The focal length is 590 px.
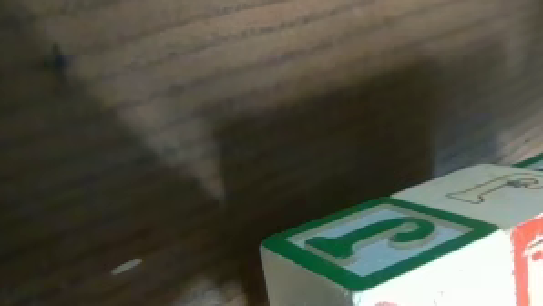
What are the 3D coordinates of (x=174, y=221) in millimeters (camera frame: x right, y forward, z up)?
(-17, 105, -12)

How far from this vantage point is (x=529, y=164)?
0.13 m

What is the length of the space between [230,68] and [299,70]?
1.6cm

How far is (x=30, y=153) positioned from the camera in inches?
3.55

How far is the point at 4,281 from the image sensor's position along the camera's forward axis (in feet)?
0.29

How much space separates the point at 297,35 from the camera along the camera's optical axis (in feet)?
0.39

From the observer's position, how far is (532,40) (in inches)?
6.63

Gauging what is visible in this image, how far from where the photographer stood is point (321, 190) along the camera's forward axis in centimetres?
12.5

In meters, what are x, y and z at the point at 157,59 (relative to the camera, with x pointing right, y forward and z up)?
(-0.019, 0.101, 0.016)

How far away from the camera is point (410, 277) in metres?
0.08

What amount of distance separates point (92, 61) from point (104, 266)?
0.110ft

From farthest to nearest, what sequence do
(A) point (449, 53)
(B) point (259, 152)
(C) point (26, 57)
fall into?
1. (A) point (449, 53)
2. (B) point (259, 152)
3. (C) point (26, 57)

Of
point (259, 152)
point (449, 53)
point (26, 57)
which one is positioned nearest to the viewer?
point (26, 57)

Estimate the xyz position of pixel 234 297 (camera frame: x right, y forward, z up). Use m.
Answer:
(-0.007, 0.114, -0.028)

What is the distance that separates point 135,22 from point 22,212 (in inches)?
1.38

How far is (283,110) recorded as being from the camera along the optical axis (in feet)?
0.39

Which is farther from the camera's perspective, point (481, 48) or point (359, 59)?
point (481, 48)

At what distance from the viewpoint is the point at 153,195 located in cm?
10.3

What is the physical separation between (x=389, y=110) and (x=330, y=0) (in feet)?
0.10

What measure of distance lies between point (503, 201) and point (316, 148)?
0.127 ft

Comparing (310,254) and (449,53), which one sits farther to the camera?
(449,53)

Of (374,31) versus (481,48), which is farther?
(481,48)
